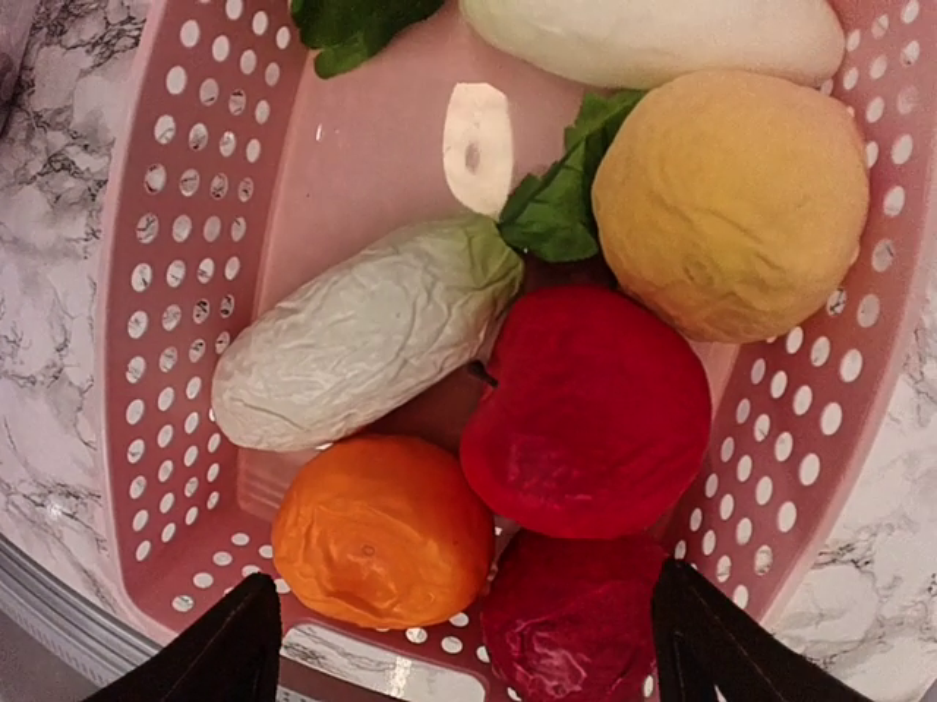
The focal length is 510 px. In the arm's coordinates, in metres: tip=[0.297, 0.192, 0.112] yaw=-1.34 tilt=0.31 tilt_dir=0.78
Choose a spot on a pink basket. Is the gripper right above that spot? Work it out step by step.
Pink basket: at (163, 293)
Going straight down, the gripper lands at: (485, 508)
Offset right in the image: about -0.102 m
Offset up in the image: about 0.060 m
Image right, in the arm's axes = (cos(yaw), sin(yaw)) = (cos(-1.34), sin(-1.34)) = (0.229, -0.973)
Image up, in the arm's axes = (-sin(yaw), cos(yaw)) = (0.973, 0.229)
Move = offset right * image right + offset up * image up = -0.102 * (0.229, -0.973) + 0.060 * (0.973, 0.229) = (0.035, 0.113) m
Target = tip + move = (0.297, 0.192) + (0.035, 0.113) = (0.332, 0.305) m
Distance to move = sqrt(0.035^2 + 0.113^2) = 0.118 m
Lined up (within 0.02 m)? 0.118 >= 0.02, so no
